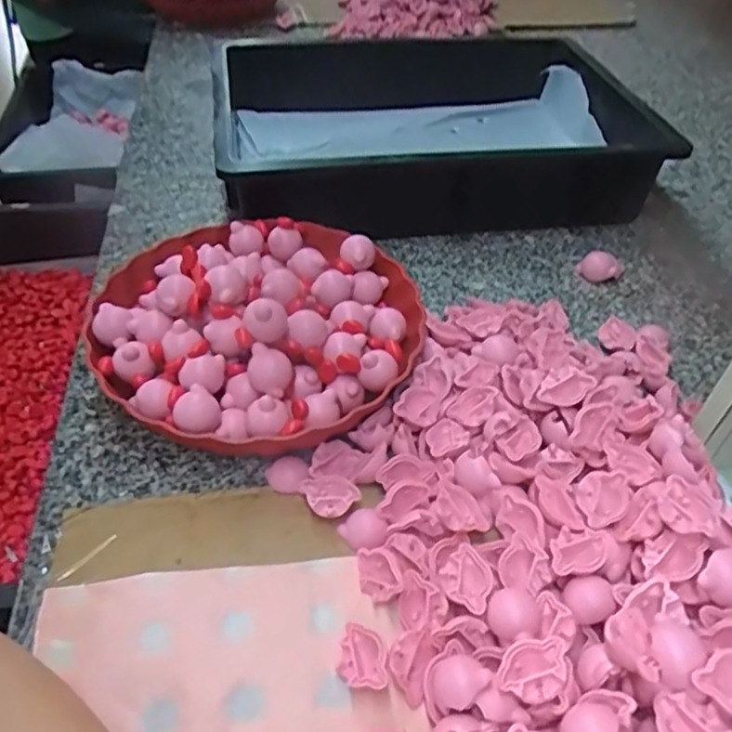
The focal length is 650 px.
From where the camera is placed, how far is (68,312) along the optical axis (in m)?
0.862

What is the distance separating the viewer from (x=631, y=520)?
0.359 metres

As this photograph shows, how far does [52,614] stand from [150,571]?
5.5 centimetres

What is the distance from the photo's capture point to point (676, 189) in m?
0.720

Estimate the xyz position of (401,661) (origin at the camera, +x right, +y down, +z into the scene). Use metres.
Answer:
(0.018, 0.151, 0.331)

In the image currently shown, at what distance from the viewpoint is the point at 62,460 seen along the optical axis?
1.411ft

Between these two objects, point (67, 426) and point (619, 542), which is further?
point (67, 426)

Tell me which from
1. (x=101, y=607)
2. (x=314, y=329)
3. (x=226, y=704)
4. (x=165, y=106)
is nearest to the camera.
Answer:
(x=226, y=704)

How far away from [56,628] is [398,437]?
0.740 feet

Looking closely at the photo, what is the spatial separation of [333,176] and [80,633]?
0.404 m

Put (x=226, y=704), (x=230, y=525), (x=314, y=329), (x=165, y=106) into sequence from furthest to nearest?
(x=165, y=106)
(x=314, y=329)
(x=230, y=525)
(x=226, y=704)

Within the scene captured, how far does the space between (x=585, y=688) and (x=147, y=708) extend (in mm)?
212

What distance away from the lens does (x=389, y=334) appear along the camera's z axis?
47.0 centimetres

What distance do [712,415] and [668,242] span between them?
30.7 cm

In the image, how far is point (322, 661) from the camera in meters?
0.342

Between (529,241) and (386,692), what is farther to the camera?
(529,241)

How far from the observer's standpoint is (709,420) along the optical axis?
0.400 metres

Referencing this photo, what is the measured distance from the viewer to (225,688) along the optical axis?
0.327 m

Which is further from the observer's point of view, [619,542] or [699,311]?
[699,311]

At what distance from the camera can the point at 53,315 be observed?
0.854 metres

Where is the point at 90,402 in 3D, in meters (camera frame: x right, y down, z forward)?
(-0.198, 0.026, 0.466)

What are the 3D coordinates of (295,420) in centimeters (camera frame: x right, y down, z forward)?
(-4.5, 3.5, 41.2)

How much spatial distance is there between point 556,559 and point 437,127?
57.0 centimetres
